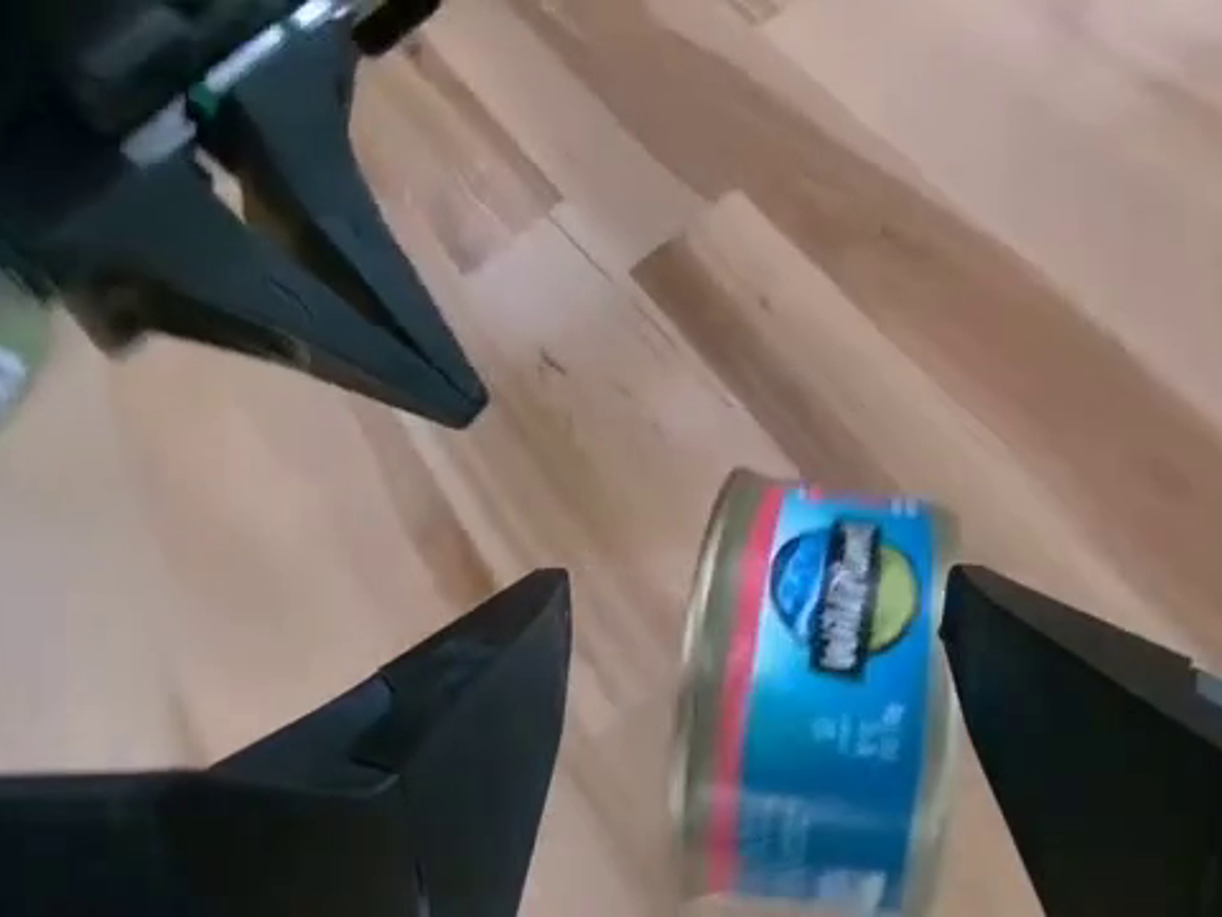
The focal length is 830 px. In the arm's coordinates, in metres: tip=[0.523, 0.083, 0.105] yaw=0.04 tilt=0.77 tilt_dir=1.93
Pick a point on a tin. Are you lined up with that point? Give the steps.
Tin: pixel (818, 673)
Spot straight below the gripper: (805, 628)
Error right in the picture ~ 0.002 m
Error up in the picture ~ -0.007 m
Picture right, in the arm's axes = (cos(yaw), sin(yaw)) = (cos(0.04), sin(0.04)) = (0.999, 0.040)
Picture up, in the arm's axes = (-sin(yaw), cos(yaw)) = (-0.040, 0.999)
Move = error right * picture right + error up * picture up = 0.002 * (0.999, 0.040) + (-0.007) * (-0.040, 0.999) = (0.002, -0.007) m
Goal = tip + move = (0.523, 0.083) + (0.002, -0.007) = (0.525, 0.076) m
Length of the move = sqrt(0.002**2 + (-0.007)**2) = 0.007 m
Lined up (within 0.02 m)? 0.007 < 0.02, so yes
